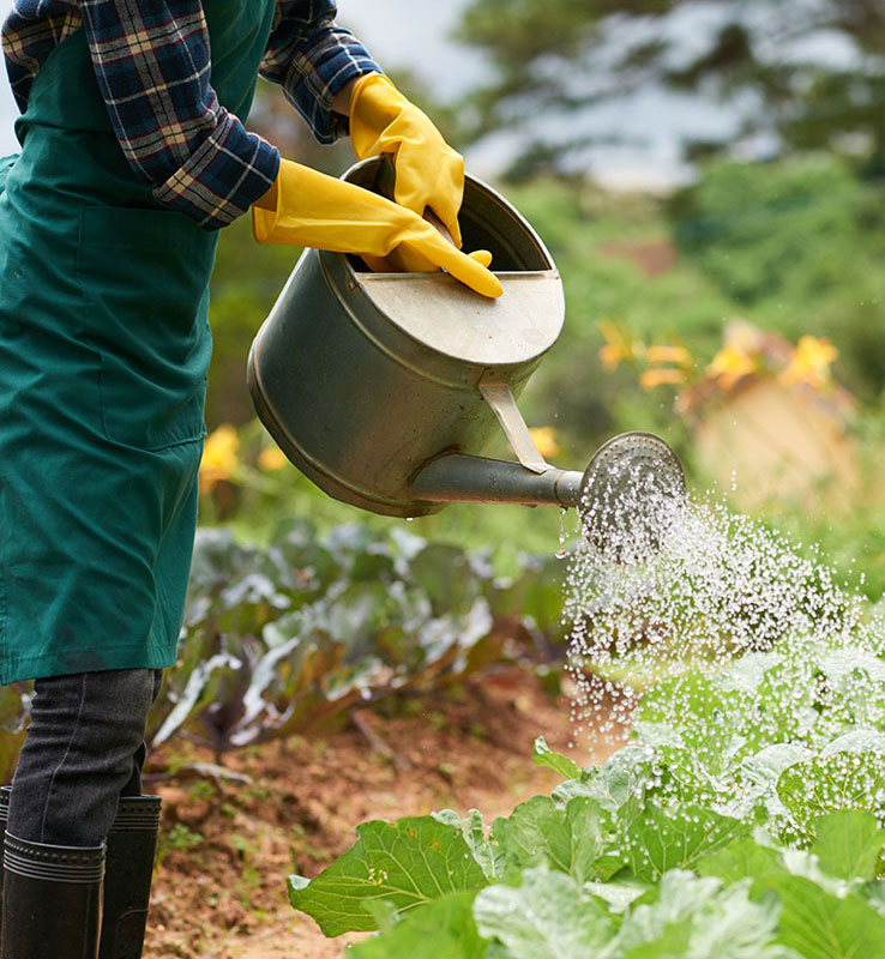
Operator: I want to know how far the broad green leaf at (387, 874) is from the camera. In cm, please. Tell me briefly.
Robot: Looking through the camera, the broad green leaf at (387, 874) is about 176.3 cm away.
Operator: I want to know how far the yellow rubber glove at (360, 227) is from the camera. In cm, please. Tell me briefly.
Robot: Looking through the camera, the yellow rubber glove at (360, 227) is about 192.6 cm away.
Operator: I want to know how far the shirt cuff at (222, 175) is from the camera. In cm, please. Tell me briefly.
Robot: Looking through the camera, the shirt cuff at (222, 175) is about 181.6 cm away.
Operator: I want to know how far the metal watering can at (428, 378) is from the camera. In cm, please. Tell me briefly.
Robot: Looking through the camera, the metal watering can at (428, 378) is about 191.3 cm away.
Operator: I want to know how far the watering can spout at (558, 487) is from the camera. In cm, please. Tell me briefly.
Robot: Looking through the camera, the watering can spout at (558, 487) is about 185.7 cm away.
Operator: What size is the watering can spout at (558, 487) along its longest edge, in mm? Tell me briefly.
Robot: Tip to tip, the watering can spout at (558, 487) measures about 278 mm.
